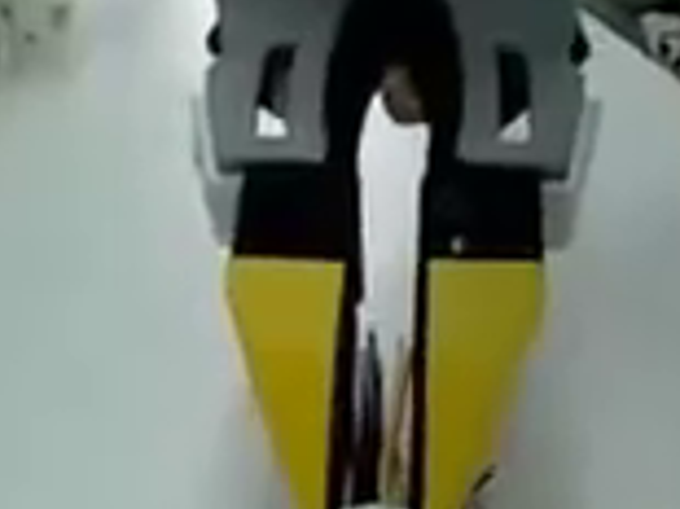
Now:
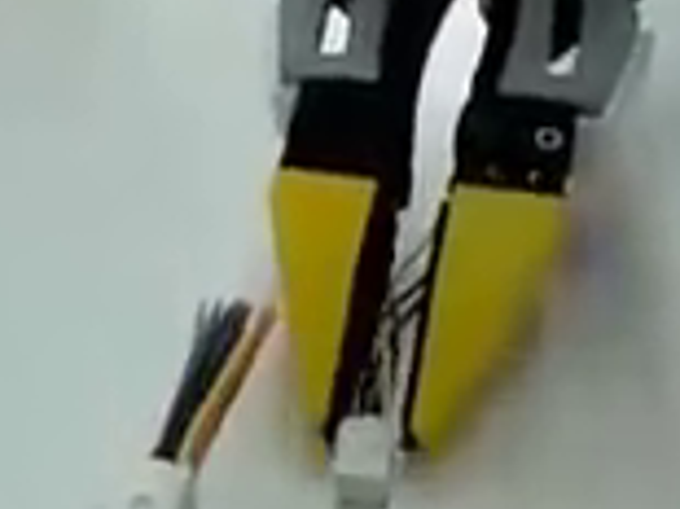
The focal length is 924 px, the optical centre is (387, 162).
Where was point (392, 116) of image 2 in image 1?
moved
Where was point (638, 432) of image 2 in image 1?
out of view
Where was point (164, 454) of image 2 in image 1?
out of view
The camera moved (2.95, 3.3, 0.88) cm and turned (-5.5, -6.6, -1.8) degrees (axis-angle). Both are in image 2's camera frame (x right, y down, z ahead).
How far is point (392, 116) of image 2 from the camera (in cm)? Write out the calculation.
Match in image 1: it moved, so can't triangulate
Depth: about 18.6 cm
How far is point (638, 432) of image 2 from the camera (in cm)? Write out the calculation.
Match in image 1: out of view, so can't triangulate
Depth: about 17.0 cm
